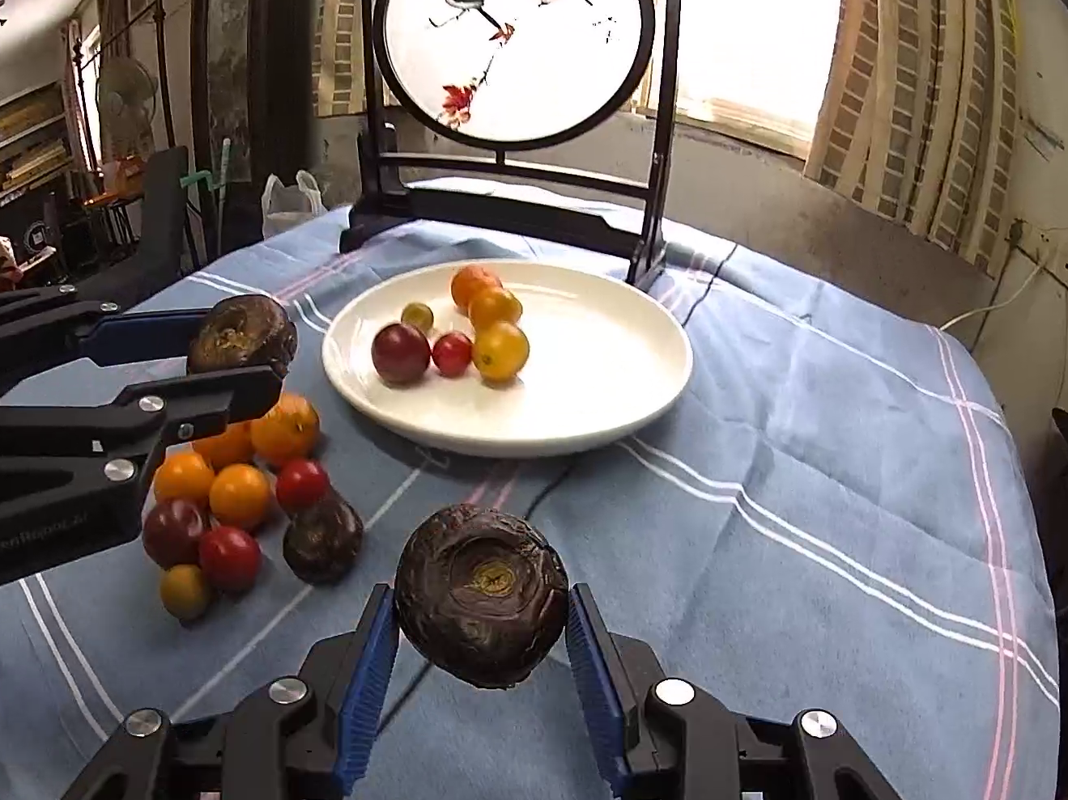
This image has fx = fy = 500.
Operator: In image pixel coordinates, with x growing rightward, does the red tomato at (230, 554) have a larger x value than the dark fruit at (482, 590)?
Robot: no
Operator: If both were identical tools, which would look larger to this wrist camera, the red tomato at (230, 554) or the dark fruit at (482, 590)?
Robot: the dark fruit
Operator: If the arm carries something sideways from the red tomato at (230, 554) to the dark fruit at (482, 590), which direction does it move across the picture, right or left?
Robot: right
